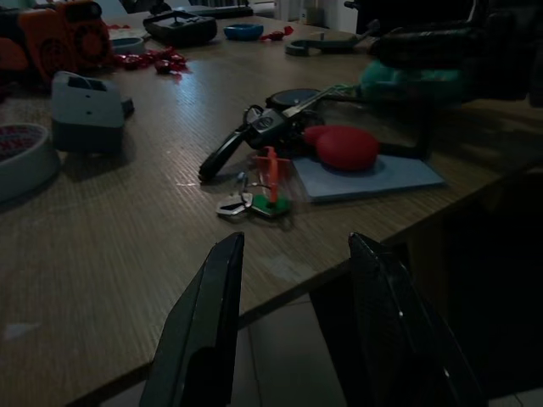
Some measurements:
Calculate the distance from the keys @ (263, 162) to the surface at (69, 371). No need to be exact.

About 17 cm

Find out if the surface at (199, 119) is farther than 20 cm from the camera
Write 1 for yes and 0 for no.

1

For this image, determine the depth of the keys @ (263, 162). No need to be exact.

About 26 cm

